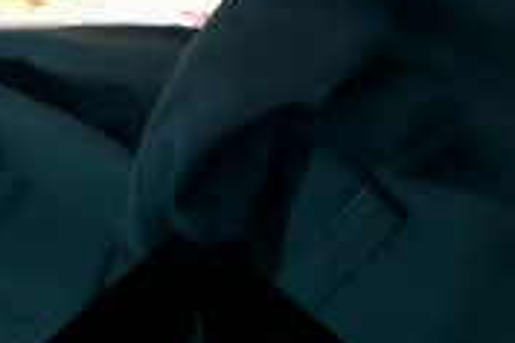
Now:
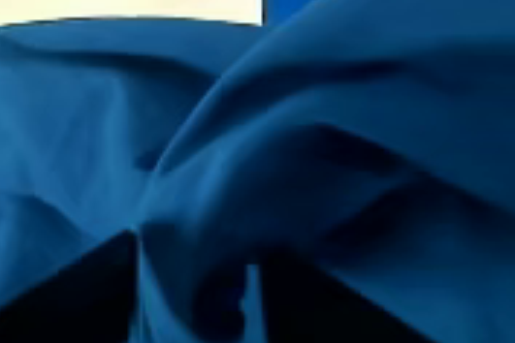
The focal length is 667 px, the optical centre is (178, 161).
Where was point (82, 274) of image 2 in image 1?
on the gripper
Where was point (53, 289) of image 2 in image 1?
on the gripper
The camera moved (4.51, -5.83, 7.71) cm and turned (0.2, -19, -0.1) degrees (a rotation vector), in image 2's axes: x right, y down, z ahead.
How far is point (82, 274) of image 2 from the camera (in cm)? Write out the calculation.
Match in image 1: it moves with the camera, so can't triangulate
Depth ≈ 15.6 cm
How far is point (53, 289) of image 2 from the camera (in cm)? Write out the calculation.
Match in image 1: it moves with the camera, so can't triangulate
Depth ≈ 14.6 cm
